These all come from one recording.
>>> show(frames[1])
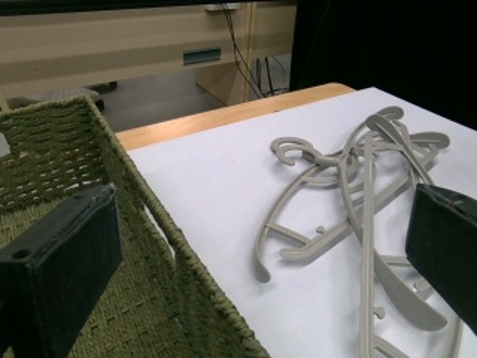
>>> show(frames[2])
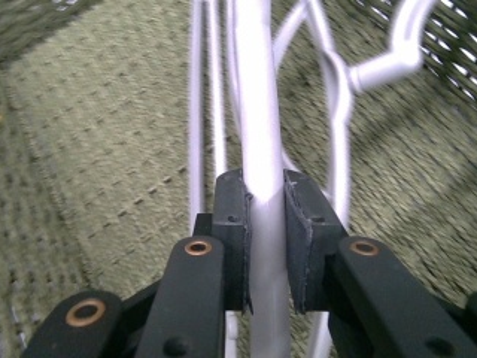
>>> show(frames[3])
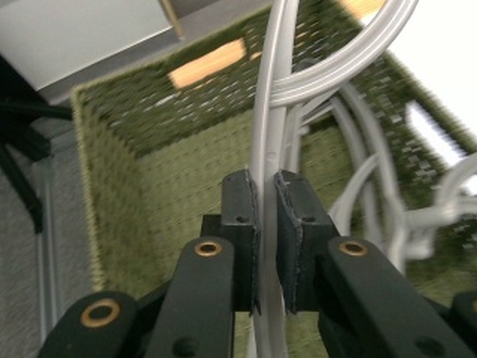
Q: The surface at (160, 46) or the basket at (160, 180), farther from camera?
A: the surface at (160, 46)
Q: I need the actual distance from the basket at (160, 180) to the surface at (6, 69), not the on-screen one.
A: 1026 millimetres
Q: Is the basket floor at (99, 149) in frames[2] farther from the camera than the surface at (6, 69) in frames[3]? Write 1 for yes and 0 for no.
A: 0
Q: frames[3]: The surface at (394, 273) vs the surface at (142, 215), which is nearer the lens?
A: the surface at (394, 273)
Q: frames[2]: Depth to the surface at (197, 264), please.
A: 65 millimetres
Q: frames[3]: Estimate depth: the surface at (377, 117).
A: 295 millimetres
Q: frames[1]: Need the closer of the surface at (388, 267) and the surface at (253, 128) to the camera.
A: the surface at (388, 267)
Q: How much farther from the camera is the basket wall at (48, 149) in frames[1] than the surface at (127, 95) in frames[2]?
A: 101 millimetres
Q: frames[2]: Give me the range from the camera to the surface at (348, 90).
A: 134 millimetres
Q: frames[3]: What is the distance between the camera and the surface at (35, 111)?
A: 1172 millimetres
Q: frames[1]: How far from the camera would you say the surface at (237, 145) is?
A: 504 millimetres
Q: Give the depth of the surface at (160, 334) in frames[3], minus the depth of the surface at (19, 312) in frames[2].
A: -91 millimetres
